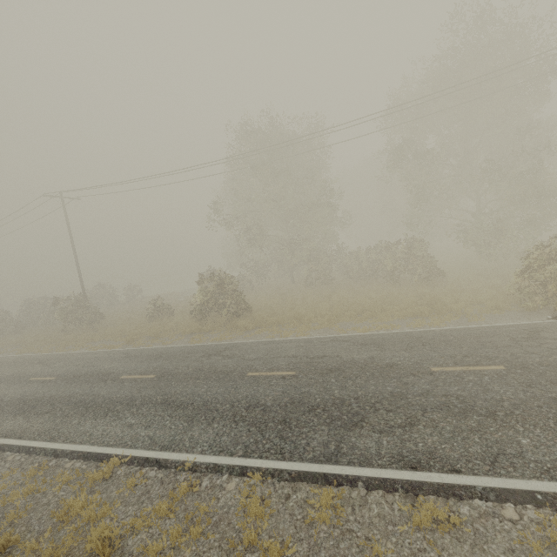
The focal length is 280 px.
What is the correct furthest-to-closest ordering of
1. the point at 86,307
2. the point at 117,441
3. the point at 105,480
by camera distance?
the point at 86,307, the point at 117,441, the point at 105,480

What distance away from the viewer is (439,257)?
95.0 feet

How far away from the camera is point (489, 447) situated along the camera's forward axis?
17.0 ft

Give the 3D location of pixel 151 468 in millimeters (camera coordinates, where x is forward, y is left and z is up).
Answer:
(6426, 2922, -4388)

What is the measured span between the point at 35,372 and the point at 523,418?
19.9 meters

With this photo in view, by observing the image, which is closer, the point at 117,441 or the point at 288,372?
the point at 117,441

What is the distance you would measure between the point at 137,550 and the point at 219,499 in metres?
1.44

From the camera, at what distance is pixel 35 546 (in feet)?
16.4

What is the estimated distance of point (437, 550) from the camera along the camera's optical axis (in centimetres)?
388

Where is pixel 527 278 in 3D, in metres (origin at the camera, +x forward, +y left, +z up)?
(11.51, -10.30, -0.02)

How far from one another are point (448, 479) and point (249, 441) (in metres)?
4.02

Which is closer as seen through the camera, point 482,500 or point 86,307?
point 482,500

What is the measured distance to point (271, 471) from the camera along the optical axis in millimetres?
5652

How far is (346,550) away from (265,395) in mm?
4409

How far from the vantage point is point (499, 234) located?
18.8 m

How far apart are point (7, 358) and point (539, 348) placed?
28603mm

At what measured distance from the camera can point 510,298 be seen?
13.6m

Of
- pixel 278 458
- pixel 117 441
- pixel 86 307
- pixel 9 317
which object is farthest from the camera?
pixel 9 317

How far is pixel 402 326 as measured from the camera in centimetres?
1246

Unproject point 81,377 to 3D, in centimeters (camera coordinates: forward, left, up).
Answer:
(1251, 885, -444)

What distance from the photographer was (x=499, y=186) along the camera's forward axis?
18797 millimetres

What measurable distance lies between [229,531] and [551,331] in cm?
1105

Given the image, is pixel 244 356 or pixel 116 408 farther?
pixel 244 356
